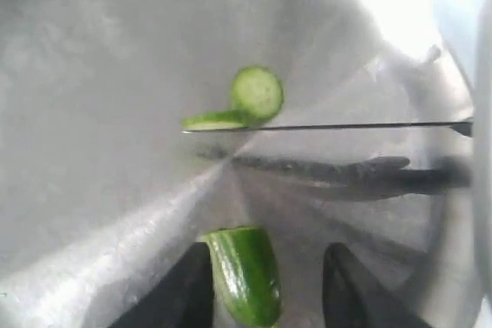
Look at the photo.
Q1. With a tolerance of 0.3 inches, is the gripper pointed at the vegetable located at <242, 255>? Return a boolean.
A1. false

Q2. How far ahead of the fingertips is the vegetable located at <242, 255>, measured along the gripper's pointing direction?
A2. about 35 millimetres

